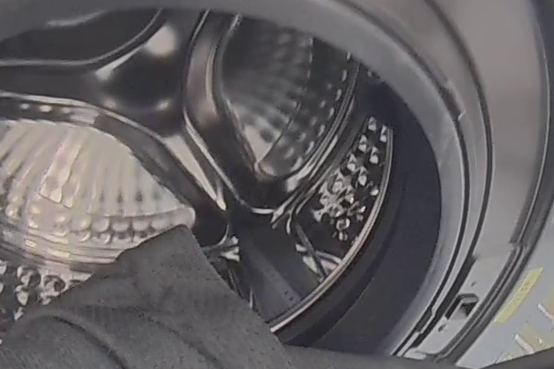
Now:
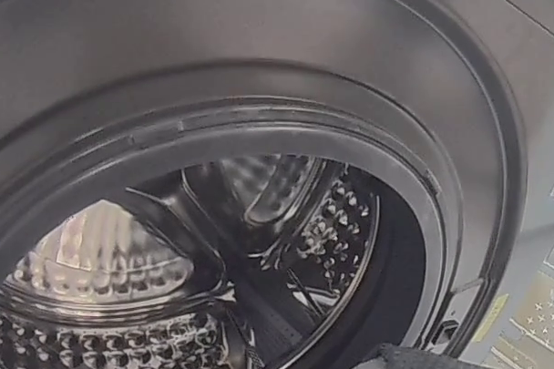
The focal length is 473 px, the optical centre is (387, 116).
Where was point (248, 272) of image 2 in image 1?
[254, 230]
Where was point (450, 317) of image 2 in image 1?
[469, 289]
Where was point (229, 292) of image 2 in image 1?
[233, 250]
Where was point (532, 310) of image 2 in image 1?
out of view
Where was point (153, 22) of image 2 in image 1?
out of view
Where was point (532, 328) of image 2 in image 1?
out of view
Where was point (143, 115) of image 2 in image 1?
out of view
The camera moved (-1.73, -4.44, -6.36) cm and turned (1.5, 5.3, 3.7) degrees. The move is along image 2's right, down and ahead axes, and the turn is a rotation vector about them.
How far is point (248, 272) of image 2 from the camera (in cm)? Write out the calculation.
In image 1: (254, 230)
Lens distortion: too large to triangulate
Depth by eye ≈ 60.5 cm
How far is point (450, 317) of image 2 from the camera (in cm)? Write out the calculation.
In image 1: (469, 289)
Lens distortion: too large to triangulate
Depth by eye ≈ 38.5 cm
